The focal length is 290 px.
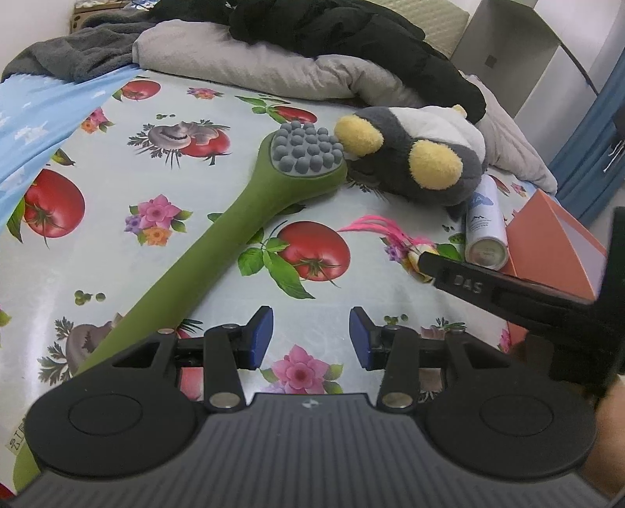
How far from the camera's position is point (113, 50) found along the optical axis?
0.378 meters

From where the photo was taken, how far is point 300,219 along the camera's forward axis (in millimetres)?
286

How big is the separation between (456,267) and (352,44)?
489mm

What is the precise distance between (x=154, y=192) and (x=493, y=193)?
44.8cm

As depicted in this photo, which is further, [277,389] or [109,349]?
[277,389]

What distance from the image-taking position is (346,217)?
310mm

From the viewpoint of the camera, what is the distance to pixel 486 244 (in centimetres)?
31.2

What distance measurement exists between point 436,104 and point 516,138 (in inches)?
22.76

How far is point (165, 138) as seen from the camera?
29.6cm

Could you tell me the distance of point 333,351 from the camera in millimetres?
209

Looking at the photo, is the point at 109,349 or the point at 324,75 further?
the point at 324,75

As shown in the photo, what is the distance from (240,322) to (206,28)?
0.599m

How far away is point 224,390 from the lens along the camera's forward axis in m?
0.062

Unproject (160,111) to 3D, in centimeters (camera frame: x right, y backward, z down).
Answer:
(-20.1, -32.2, -18.0)

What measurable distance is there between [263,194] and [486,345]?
0.214m

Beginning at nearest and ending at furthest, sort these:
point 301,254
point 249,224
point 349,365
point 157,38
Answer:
point 349,365 < point 249,224 < point 301,254 < point 157,38

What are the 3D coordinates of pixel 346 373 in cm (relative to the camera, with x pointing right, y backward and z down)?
(2.6, -20.0, 9.4)

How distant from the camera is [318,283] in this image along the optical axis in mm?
244

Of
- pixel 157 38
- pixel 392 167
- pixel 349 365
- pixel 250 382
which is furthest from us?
pixel 157 38

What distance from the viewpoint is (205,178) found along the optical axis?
0.916 feet

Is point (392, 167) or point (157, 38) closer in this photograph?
point (392, 167)

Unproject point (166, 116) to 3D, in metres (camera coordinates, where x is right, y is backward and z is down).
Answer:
(-0.188, -0.320, -0.168)

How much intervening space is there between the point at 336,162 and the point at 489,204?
230 millimetres
